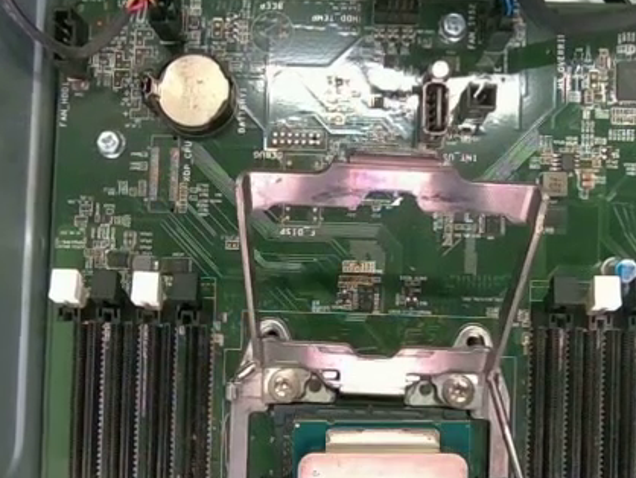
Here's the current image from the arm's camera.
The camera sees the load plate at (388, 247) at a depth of 17 cm.
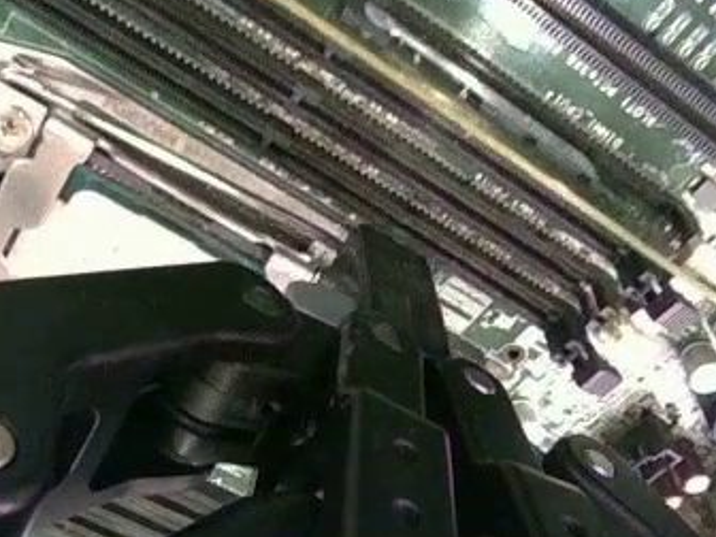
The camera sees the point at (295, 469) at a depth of 10 cm.
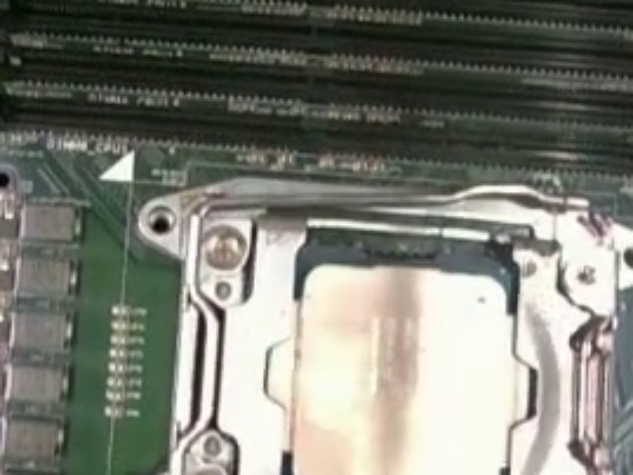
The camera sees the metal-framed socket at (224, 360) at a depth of 18 cm.
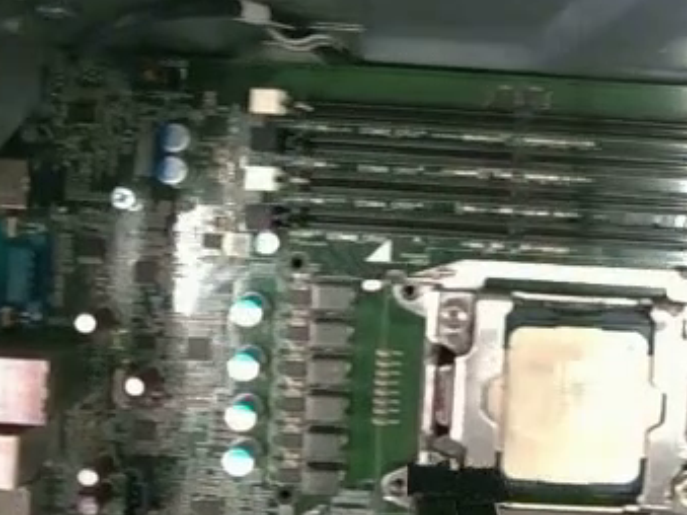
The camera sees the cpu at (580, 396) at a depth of 22 cm.
